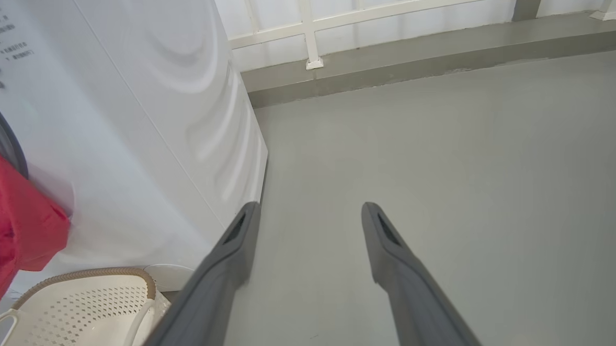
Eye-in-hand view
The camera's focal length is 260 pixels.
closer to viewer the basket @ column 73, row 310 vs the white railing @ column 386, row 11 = the basket
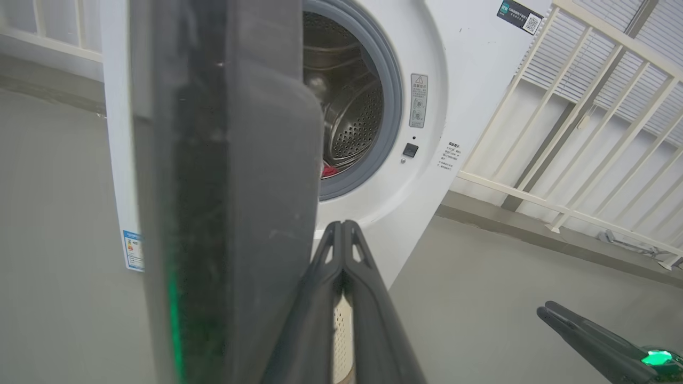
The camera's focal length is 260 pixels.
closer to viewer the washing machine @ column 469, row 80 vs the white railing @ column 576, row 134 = the washing machine
